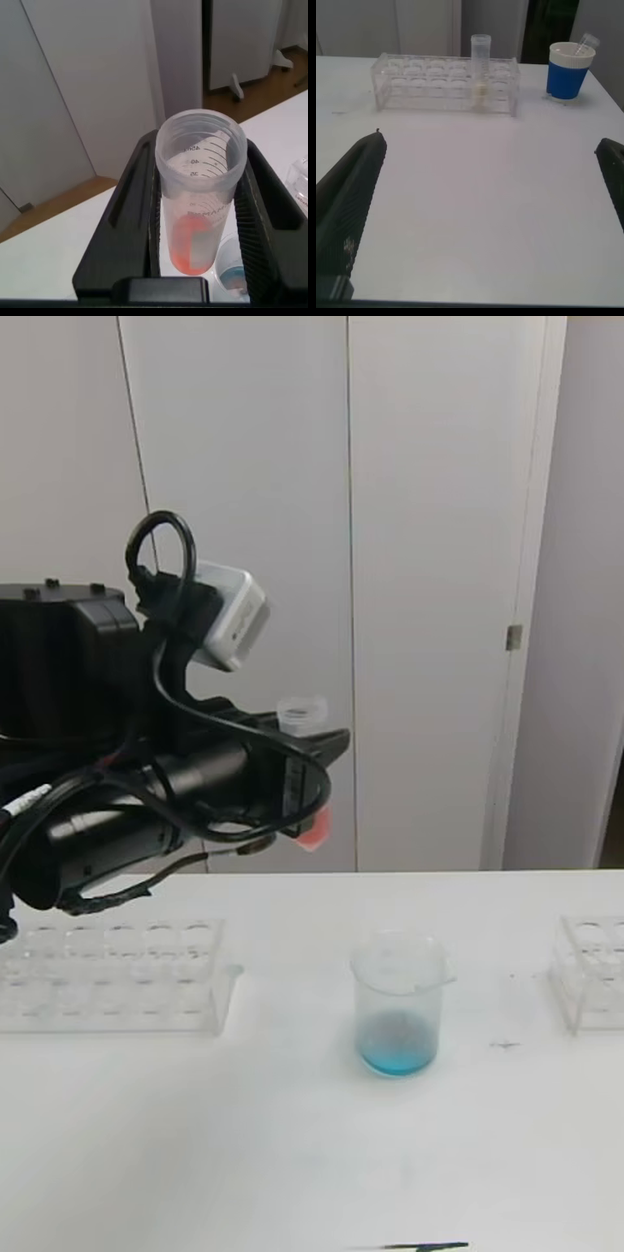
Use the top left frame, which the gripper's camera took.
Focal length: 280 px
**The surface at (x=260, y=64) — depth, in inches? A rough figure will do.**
67 inches

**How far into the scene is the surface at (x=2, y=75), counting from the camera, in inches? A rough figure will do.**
38 inches

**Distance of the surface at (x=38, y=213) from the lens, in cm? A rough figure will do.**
137 centimetres

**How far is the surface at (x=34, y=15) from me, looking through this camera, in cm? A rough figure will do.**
90 centimetres

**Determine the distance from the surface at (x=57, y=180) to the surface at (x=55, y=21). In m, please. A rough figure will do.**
0.75 metres

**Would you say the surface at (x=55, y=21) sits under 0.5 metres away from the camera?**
Nope

